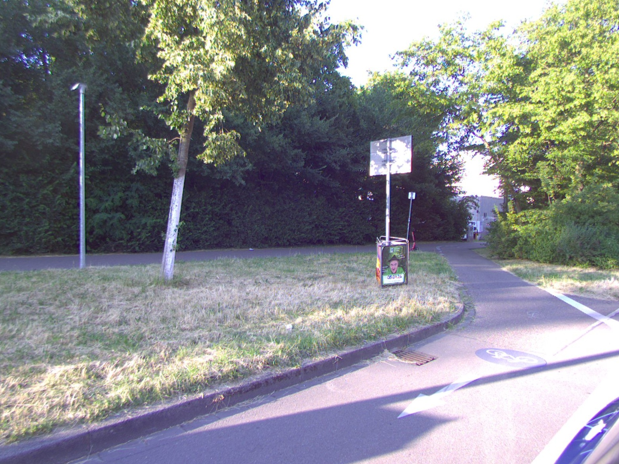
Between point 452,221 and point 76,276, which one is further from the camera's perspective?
point 452,221

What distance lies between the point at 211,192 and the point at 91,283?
10.9 meters

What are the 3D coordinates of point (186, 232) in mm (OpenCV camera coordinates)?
(-5364, 40, 16826)

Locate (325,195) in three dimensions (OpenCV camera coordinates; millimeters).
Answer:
(872, -2002, 22554)

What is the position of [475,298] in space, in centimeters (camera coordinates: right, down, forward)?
(334, 131, 828)

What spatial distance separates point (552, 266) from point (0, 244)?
18.4 meters

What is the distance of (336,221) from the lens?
74.7 feet

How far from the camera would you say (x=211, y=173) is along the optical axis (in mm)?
17910

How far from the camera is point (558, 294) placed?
29.9 ft

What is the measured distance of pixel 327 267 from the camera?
38.1 ft

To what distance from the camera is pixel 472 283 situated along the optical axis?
33.5ft

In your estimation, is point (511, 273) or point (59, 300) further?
point (511, 273)

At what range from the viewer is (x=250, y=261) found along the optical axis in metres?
12.3

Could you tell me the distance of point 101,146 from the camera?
13.2m

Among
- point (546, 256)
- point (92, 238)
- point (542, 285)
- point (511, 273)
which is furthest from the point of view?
point (546, 256)

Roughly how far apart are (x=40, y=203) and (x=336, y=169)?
44.9ft

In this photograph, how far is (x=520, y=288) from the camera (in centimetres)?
970

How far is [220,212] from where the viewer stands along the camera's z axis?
18.1 m

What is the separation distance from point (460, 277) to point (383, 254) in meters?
3.51

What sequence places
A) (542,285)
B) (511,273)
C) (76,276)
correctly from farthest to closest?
1. (511,273)
2. (542,285)
3. (76,276)

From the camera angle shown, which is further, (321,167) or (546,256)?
(321,167)

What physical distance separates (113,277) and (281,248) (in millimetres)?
11827

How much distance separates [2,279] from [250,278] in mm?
4750
